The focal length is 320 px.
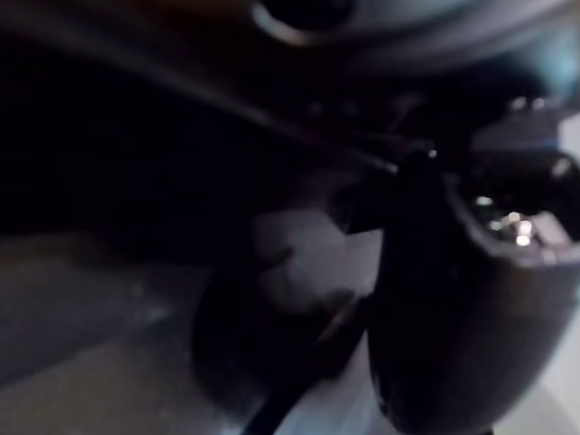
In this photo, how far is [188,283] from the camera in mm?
71

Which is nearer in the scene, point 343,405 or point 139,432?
point 139,432

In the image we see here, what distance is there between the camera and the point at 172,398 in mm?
68

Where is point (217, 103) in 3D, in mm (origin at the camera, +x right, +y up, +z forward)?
(-12, 19, 56)

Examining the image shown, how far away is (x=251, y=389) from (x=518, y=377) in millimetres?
58

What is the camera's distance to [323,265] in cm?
9.1

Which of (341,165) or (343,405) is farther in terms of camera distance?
(343,405)

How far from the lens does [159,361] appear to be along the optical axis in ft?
0.221

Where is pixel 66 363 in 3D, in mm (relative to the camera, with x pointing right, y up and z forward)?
(-39, -25, 58)

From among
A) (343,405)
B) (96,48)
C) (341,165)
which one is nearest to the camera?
(96,48)

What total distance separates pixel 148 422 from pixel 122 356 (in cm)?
1.5

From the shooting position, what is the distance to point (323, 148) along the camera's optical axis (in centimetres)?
6.6

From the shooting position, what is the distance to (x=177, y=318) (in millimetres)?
70

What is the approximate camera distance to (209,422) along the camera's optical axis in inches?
2.87

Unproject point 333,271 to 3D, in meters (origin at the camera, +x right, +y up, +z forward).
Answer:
(0.013, -0.016, 0.094)

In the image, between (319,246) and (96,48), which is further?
(319,246)

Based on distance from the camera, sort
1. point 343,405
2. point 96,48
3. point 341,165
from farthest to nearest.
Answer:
point 343,405
point 341,165
point 96,48

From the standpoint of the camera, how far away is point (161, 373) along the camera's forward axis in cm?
6.7

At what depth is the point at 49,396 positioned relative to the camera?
2.22 inches

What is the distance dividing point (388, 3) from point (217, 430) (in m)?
0.090

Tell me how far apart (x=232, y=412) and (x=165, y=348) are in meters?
0.023

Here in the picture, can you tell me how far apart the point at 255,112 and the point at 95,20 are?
2.5 centimetres

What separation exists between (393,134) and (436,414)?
0.191ft
